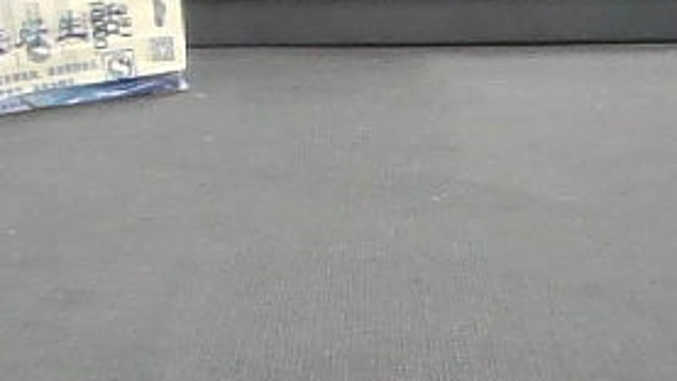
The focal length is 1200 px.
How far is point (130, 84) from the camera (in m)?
0.844
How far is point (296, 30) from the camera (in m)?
1.000
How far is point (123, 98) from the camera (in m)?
0.838
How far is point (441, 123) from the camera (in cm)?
76.2
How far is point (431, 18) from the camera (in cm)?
98.8
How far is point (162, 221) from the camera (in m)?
0.600
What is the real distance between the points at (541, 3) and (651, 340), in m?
0.587
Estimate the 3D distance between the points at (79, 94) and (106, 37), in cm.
4.3
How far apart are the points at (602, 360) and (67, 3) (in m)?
0.511
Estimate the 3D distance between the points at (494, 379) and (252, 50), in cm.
63.2
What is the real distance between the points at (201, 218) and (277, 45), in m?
0.439
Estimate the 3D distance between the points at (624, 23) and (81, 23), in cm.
44.3
